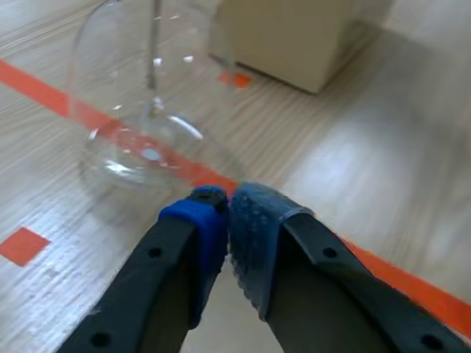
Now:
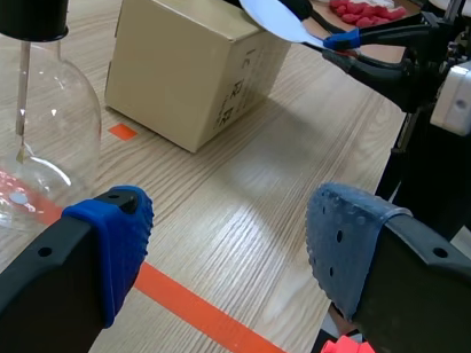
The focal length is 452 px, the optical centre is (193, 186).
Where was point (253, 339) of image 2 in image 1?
[422, 286]
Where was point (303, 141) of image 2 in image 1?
[432, 71]
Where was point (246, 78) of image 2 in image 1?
[368, 5]
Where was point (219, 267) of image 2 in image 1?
[367, 212]
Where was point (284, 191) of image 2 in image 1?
[422, 127]
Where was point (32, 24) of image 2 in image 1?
out of view
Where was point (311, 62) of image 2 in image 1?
out of view
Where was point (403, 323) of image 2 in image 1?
on the gripper
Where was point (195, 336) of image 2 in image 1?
hidden
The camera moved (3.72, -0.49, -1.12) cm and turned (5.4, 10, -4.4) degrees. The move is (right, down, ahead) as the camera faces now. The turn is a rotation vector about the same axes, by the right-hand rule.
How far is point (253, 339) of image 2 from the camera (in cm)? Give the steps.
Match in image 1: (422, 286)
Lens distortion: small
Corrected for the turn = (422, 286) rotated by (-5.4, -10, 4.4) degrees = (325, 337)
Shift in x = 325 − 253 = 72 px
Pixels from centre = 325 − 193 = 132 px
Depth = (focal length × move right − pixels from centre × move ahead) / shift = (452 × 3.72 − 132 × (-1.12)) / 72 = (1681.44 − (-147.84)) / 72 = 1829.28 / 72 = 25.4 cm
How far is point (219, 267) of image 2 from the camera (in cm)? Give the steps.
Match in image 1: (367, 212)
Lens distortion: small
Corrected for the turn = (367, 212) rotated by (-5.4, -10, 4.4) degrees = (279, 263)
Shift in x = 279 − 219 = 60 px
Pixels from centre = 279 − 193 = 86 px
Depth = (focal length × move right − pixels from centre × move ahead) / shift = (452 × 3.72 − 86 × (-1.12)) / 60 = (1681.44 − (-96.32)) / 60 = 1777.76 / 60 = 29.6 cm
